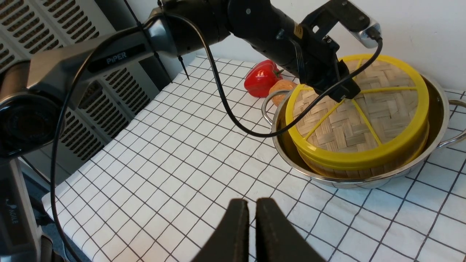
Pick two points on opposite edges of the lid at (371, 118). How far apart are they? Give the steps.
Actual size ≈ 20.5 cm
Edge pixels: (315, 161), (423, 80)
Apparent size = √((423 - 315)² + (161 - 80)²) = 135 px
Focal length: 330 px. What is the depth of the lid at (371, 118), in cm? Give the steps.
Distance = focal length × actual size / apparent size = 330 × 20.5 / 135 = 50.1 cm
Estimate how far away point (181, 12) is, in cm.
33.7
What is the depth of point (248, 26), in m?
0.367
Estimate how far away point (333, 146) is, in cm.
50.6
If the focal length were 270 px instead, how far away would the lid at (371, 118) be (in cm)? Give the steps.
Distance = focal length × actual size / apparent size = 270 × 20.5 / 135 = 41.0 cm
